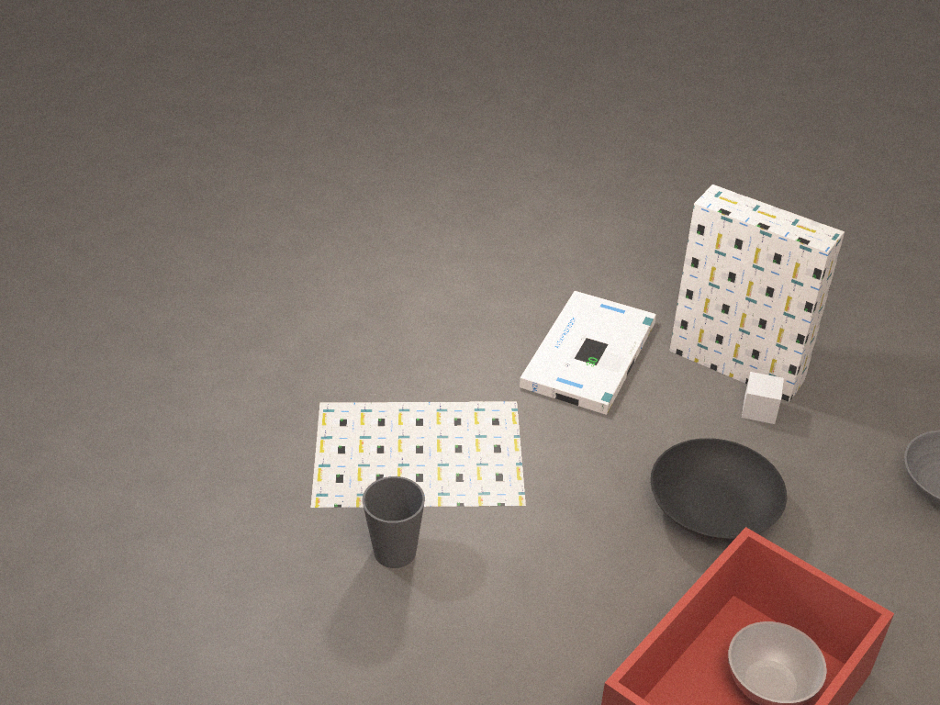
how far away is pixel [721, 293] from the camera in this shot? 1.86 metres
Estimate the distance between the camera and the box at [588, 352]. 1.94 metres
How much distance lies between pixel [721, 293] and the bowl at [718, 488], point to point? 0.30 metres
